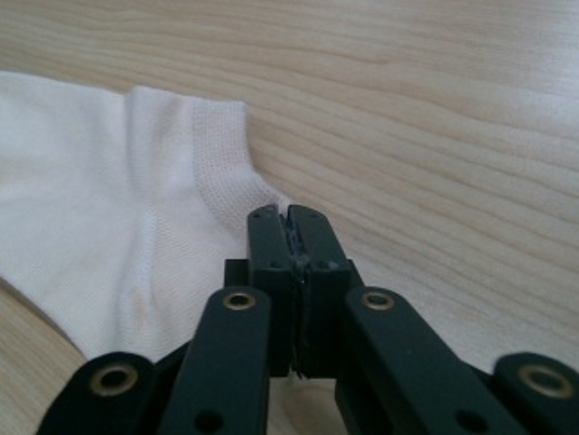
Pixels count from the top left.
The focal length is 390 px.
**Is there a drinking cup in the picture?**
No, there is no drinking cup in view.

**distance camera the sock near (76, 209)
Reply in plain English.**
Measured from the camera, the sock near (76, 209) is 123 mm away.

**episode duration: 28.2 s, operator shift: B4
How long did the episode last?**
The episode lasted 28.2 s.

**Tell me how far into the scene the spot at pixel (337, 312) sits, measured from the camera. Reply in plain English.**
The picture puts the spot at pixel (337, 312) at a depth of 77 mm.

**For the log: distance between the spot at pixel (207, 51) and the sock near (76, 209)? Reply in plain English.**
Measured in 3D, the distance from the spot at pixel (207, 51) to the sock near (76, 209) is 104 mm.

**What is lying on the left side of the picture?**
It is a pale piece of knitted fabric with a ribbed edge that looks like a sock.

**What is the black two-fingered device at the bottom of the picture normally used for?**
Gripping and picking up things

